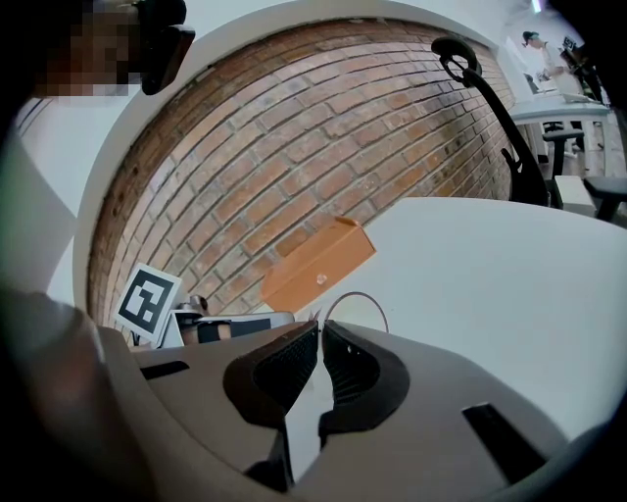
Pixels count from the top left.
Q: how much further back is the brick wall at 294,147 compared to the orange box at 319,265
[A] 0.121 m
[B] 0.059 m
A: B
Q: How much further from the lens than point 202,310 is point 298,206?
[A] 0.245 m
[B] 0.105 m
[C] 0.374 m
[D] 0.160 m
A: A
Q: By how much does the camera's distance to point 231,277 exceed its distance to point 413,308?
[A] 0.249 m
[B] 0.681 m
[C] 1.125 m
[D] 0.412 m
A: A
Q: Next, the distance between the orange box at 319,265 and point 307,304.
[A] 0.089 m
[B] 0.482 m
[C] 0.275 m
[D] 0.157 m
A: A
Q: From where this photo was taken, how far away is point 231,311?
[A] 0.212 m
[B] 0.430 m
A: B
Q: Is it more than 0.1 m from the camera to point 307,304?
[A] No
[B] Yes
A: B
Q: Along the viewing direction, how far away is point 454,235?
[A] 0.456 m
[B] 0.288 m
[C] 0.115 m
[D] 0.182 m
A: D
